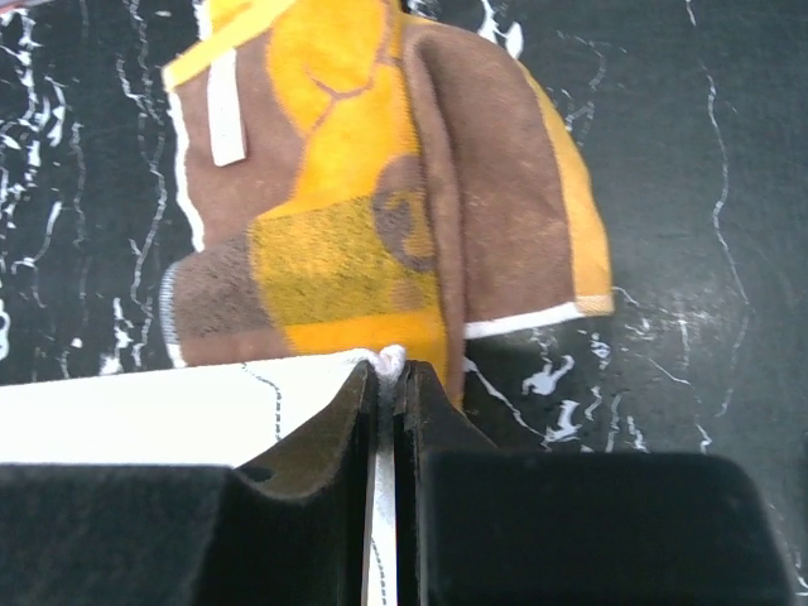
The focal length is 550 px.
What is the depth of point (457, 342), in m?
0.224
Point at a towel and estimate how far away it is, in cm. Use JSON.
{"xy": [386, 190], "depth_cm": 20.8}
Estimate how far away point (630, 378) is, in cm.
21.7
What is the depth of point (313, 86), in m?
0.234
